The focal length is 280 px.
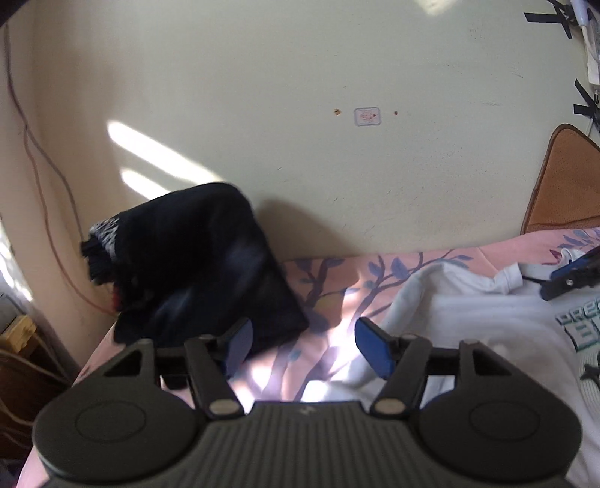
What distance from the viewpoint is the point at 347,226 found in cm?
40.4

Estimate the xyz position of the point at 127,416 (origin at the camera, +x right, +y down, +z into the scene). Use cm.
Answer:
(-4.0, 3.7, 4.6)

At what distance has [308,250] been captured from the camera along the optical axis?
42.7 cm

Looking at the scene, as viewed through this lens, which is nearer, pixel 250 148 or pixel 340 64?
pixel 340 64

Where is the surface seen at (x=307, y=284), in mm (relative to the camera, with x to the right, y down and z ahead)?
(4, 42, 379)

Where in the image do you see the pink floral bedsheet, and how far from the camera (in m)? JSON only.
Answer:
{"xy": [330, 273], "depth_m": 0.393}

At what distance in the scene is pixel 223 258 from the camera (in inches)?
11.98

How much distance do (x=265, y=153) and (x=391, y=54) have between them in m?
0.222

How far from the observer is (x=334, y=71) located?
30.2cm

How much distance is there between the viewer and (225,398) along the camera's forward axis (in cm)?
6.1

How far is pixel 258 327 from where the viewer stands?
0.282m

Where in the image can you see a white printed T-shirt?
(488, 322)

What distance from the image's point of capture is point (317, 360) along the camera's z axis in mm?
270

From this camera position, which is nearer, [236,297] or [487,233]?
[236,297]

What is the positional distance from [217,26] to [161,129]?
0.568 feet

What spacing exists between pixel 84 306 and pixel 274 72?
0.537m

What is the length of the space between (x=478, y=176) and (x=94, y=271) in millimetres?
538

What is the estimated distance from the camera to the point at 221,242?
30.8 centimetres
